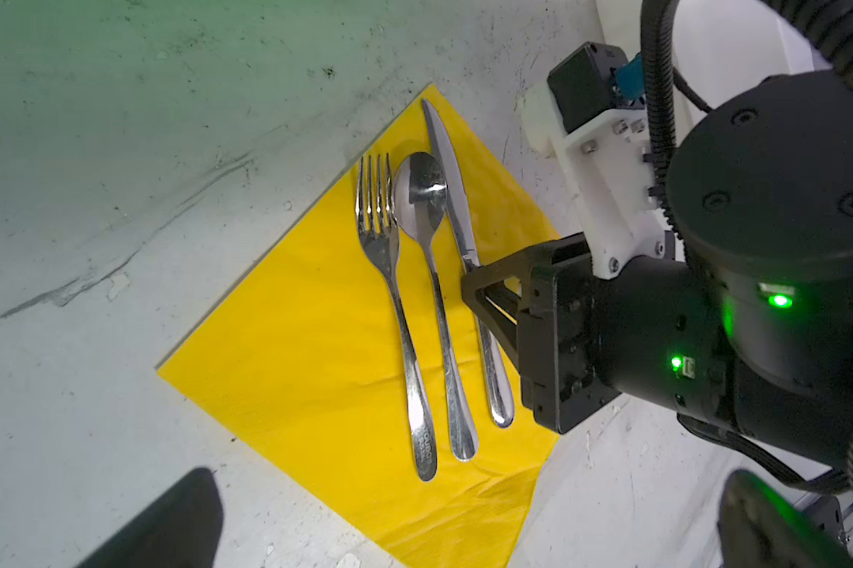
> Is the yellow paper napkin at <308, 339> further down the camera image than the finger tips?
no
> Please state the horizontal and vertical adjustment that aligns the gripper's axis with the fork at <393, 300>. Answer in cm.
4.2 cm to the left, 7.2 cm down
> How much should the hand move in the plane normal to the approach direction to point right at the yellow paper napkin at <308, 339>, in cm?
8.0 cm to the left, 7.3 cm down
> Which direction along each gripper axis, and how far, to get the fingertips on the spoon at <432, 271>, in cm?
2.3 cm to the left, 6.8 cm down, 18.2 cm forward
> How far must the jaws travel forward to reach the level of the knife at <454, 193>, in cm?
approx. 20.1 cm
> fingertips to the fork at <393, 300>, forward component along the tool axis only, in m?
approx. 0.161 m
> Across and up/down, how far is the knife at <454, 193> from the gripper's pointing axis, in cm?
1.0 cm to the left, 3.1 cm down
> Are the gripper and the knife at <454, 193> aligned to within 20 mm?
no
